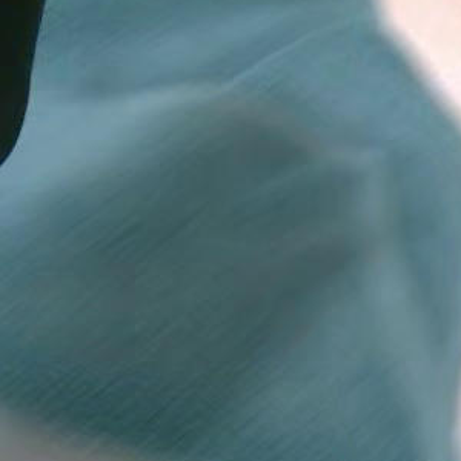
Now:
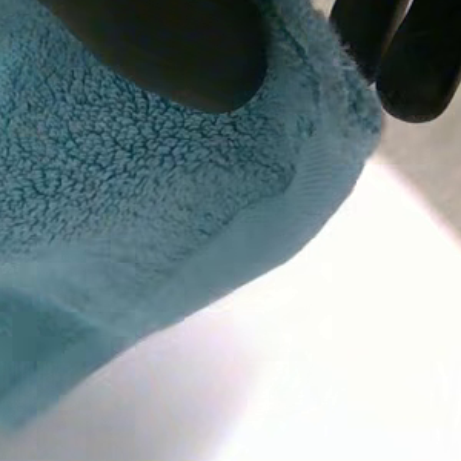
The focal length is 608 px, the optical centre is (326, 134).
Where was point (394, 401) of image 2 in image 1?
out of view
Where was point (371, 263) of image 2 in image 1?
out of view
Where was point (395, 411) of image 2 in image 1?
out of view
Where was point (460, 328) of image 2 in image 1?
out of view
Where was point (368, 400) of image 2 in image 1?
out of view
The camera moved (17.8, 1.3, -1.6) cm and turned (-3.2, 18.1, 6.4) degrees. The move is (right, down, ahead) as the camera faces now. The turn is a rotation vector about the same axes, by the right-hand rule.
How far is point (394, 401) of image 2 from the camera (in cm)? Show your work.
Match in image 1: out of view, so can't triangulate
Depth ~ 51.0 cm
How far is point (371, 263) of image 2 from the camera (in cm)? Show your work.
Match in image 1: out of view, so can't triangulate
Depth ~ 62.5 cm
